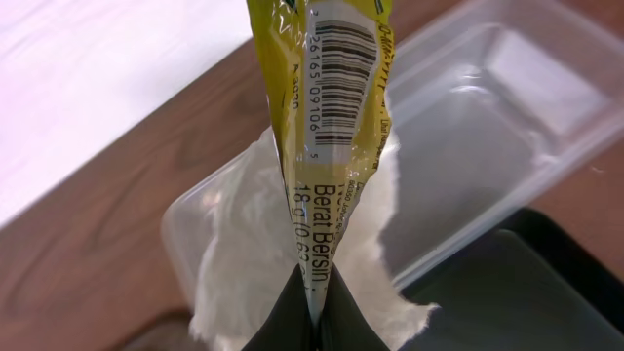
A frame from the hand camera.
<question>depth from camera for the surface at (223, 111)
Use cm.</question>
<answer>38 centimetres</answer>
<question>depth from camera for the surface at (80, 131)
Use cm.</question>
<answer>36 centimetres</answer>
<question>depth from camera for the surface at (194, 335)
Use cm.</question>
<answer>29 centimetres</answer>
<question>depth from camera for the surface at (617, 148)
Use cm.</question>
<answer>27 centimetres</answer>
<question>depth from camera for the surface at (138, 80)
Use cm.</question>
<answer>36 centimetres</answer>
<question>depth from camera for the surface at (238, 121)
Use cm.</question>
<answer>37 centimetres</answer>
